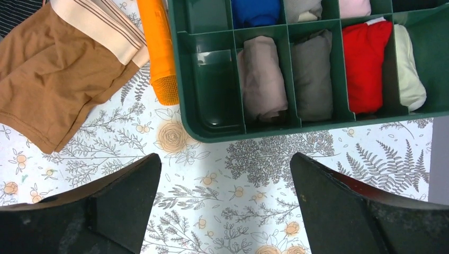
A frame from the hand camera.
Q1. At what distance from the camera does the underwear seen at 73,52 appear?
Options: 0.293 metres | 0.164 metres
A1. 0.293 metres

Q2. do i go right to grab the underwear seen at 73,52?
Options: No | Yes
A2. No

Q3. Is the gap between the fingertips and the orange cylinder smaller than 0.3 metres?
Options: No | Yes
A3. Yes

